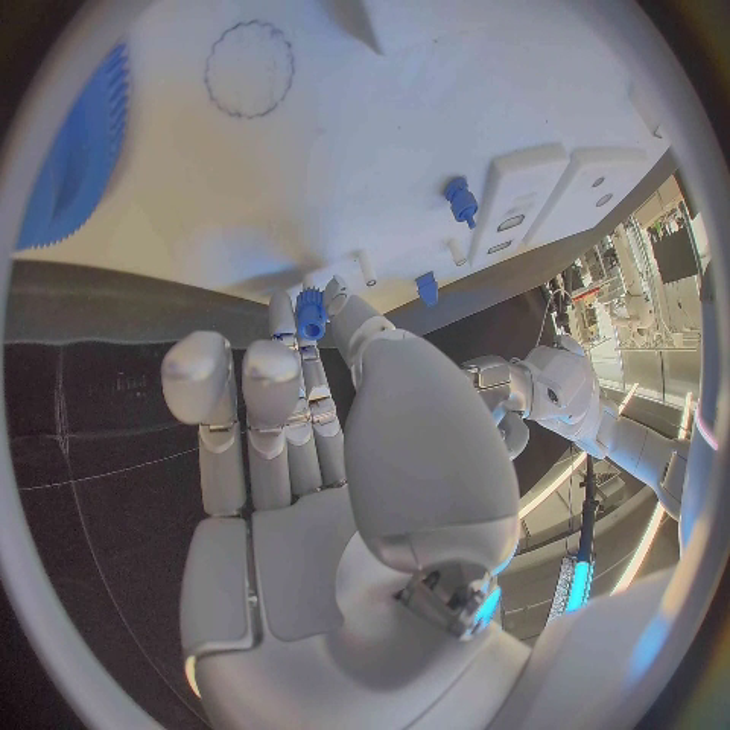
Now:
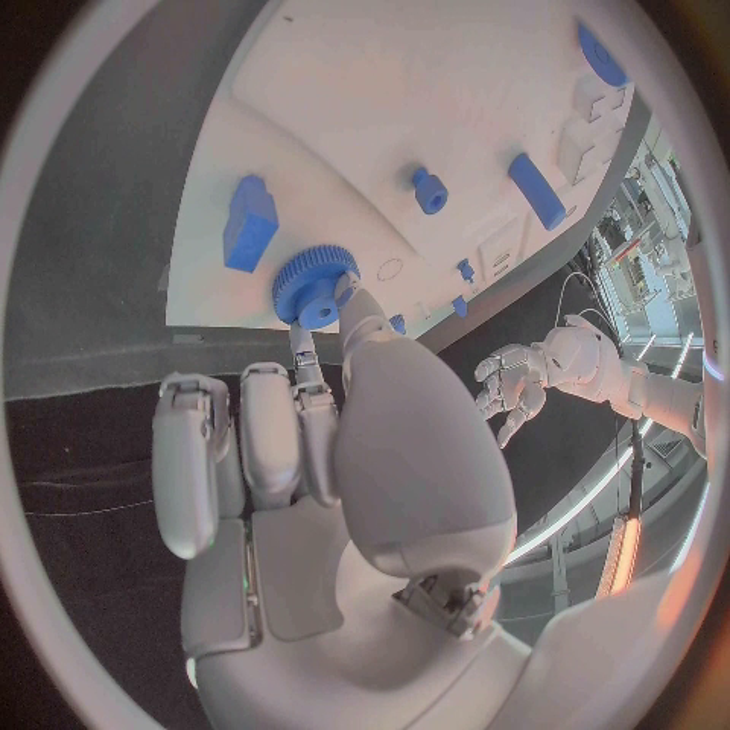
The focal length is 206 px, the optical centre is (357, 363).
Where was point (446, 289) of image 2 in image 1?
[412, 244]
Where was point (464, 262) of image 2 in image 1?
[462, 183]
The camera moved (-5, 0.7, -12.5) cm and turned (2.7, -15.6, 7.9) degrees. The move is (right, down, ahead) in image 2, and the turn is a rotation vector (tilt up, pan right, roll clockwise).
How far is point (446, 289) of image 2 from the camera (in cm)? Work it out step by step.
Same point in image 1: (412, 244)
Lens distortion: too large to triangulate
Estimated depth ≈ 25.5 cm
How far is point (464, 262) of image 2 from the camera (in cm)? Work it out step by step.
Same point in image 1: (462, 183)
Lens distortion: too large to triangulate
Estimated depth ≈ 19.7 cm
